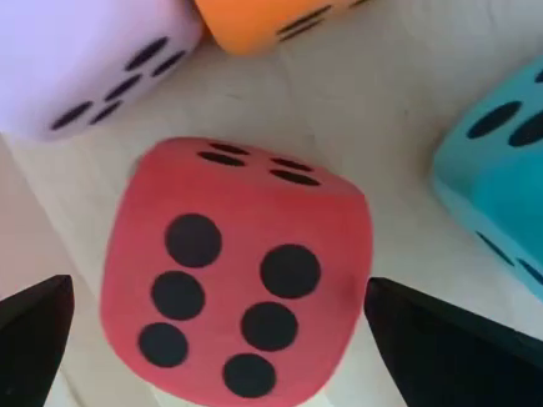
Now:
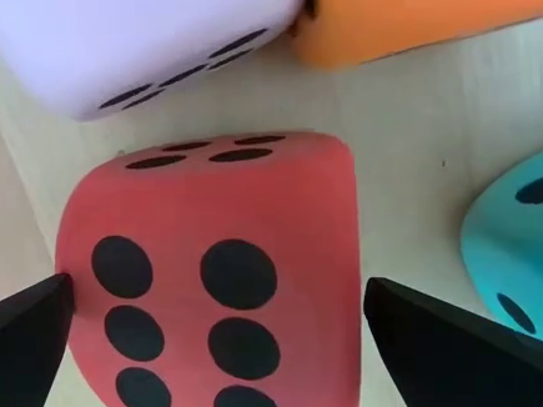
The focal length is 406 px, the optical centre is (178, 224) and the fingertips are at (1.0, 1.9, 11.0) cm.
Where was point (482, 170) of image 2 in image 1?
[448, 112]
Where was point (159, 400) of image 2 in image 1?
[175, 353]
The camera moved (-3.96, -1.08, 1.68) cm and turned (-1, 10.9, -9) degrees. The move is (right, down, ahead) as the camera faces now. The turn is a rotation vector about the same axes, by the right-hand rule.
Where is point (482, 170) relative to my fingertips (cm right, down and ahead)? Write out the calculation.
In image 1: (448, 112)
Lens distortion: small
Corrected for the turn = (448, 112) rotated by (1, -10.9, 9) degrees = (362, 150)
Parallax in x = 362 - 482 = -120 px
Pixels from centre = 362 - 178 = 184 px
Depth = (focal length * move right - pixels from centre * move ahead) / parallax = (406 * (-3.96) - 184 * 1.68) / (-120) = (-1607.76 - 309.12) / (-120) = -1916.88 / (-120) = 16.0 cm
Right of the camera: about 12.2 cm
Down from the camera: about -2.2 cm
Offset = (right, down, depth) - fingertips = (12.2, -2.2, 16.0) - (1.0, 1.9, 11.0) = (11.2, -4.1, 5.0) cm
If I closed now, would that point be between the fingertips? no
